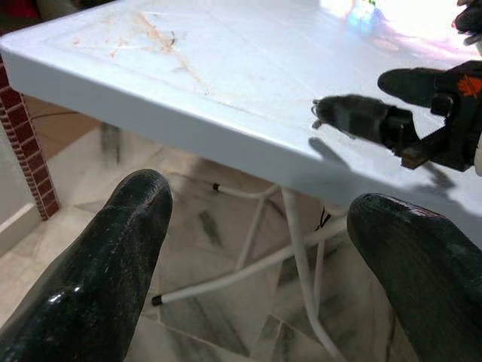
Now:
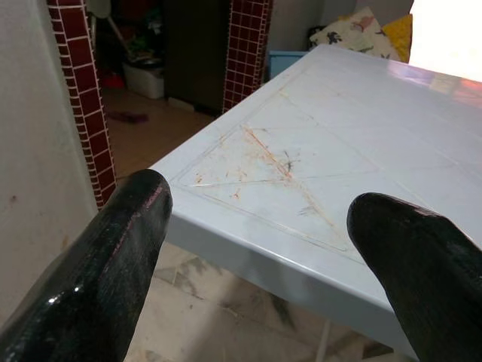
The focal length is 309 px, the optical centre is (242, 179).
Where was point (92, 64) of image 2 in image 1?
out of view
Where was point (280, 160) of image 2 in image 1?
[165, 36]
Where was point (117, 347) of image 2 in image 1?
on the gripper
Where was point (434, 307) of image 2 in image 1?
on the gripper
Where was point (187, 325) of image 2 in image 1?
hidden
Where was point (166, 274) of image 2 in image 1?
[94, 204]
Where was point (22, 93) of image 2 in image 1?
out of view
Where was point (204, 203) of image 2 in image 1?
[77, 57]
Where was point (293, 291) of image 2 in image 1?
[159, 129]
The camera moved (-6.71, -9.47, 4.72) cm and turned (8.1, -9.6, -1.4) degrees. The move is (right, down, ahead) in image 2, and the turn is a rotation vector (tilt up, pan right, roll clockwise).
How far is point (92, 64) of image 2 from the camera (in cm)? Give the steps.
Same point in image 1: out of view, so can't triangulate
Estimated depth ≈ 62.1 cm
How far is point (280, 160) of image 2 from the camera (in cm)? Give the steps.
Same point in image 1: (165, 36)
Lens distortion: small
Corrected for the turn = (165, 36) rotated by (-8.1, 9.6, 1.4) degrees = (224, 88)
Shift in y = 88 − 160 = -72 px
Pixels from centre = 88 − 179 = -91 px
Depth = (focal length × move down − pixels from centre × move ahead) / shift = (309 × (-9.47) − (-91) × 4.72) / (-72) = (-2926.23 − (-429.52)) / (-72) = -2496.71 / (-72) = 34.7 cm
